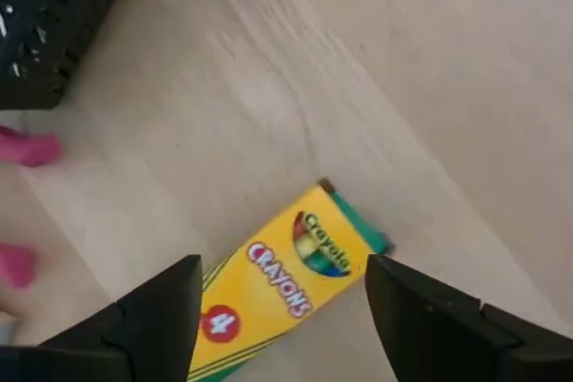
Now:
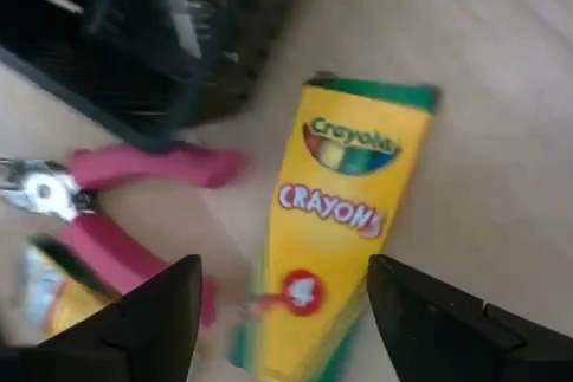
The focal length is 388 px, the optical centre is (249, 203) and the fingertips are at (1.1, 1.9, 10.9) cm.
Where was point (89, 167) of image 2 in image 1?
out of view
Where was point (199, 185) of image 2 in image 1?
[16, 163]
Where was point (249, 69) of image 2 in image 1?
[61, 67]
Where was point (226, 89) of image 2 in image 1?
[43, 82]
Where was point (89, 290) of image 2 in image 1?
out of view
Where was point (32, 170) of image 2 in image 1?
out of view
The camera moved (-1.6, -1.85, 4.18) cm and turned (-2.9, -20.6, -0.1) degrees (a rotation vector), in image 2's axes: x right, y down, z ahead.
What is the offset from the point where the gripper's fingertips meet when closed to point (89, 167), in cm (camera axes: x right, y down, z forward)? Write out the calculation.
In image 1: out of view, so can't triangulate
Depth by eye ≈ 15.5 cm
Right of the camera = (x − centre x) × depth / focal length = (89 − 249) × 15.5 / 388 = -6.4 cm
Down from the camera = (y − centre y) × depth / focal length = (167 − 203) × 15.5 / 388 = -1.4 cm
Offset = (right, down, depth) − fingertips = (-6.4, -1.4, 15.5) − (1.1, 1.9, 10.9) = (-7.5, -3.3, 4.6) cm
If I closed now, would that point be between the fingertips? no
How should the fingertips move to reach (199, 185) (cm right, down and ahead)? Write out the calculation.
In image 1: (16, 163)
Lens distortion: small
Without the rotation = (16, 163) rotated by (2.9, 20.6, 0.1) degrees = (177, 149)
Parallax in y = 149 − 185 = -36 px
Pixels from centre = 149 − 203 = -54 px
Depth = (focal length × move down − pixels from centre × move ahead) / parallax = (388 × (-1.85) − (-54) × 4.18) / (-36) = (-717.8 − (-225.72)) / (-36) = -492.08 / (-36) = 13.7 cm
Right of the camera = (x − centre x) × depth / focal length = (199 − 249) × 13.7 / 388 = -1.8 cm
Down from the camera = (y − centre y) × depth / focal length = (185 − 203) × 13.7 / 388 = -0.6 cm
Offset = (right, down, depth) − fingertips = (-1.8, -0.6, 13.7) − (1.1, 1.9, 10.9) = (-2.9, -2.5, 2.8) cm
If I closed now, would that point be between the fingertips? no
